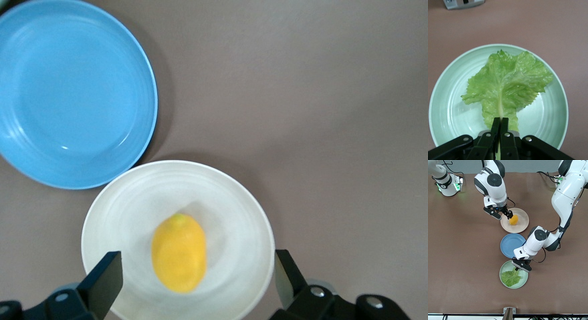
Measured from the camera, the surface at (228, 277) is 0.308 m away.
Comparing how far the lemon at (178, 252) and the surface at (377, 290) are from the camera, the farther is the surface at (377, 290).
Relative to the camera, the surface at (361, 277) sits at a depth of 0.326 m.
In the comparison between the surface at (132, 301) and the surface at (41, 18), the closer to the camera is the surface at (41, 18).
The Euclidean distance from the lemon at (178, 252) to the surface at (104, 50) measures 0.225 m.
